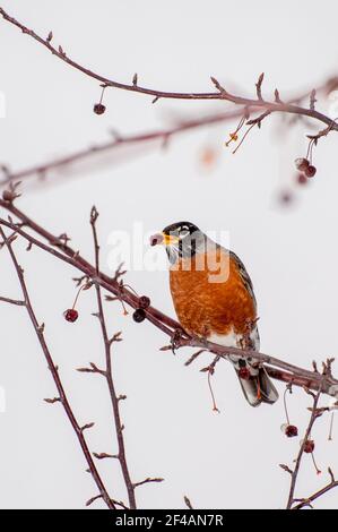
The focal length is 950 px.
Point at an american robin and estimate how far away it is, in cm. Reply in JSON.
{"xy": [216, 301], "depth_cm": 99.6}
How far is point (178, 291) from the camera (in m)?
1.028
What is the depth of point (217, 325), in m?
0.993
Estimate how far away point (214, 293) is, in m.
1.000
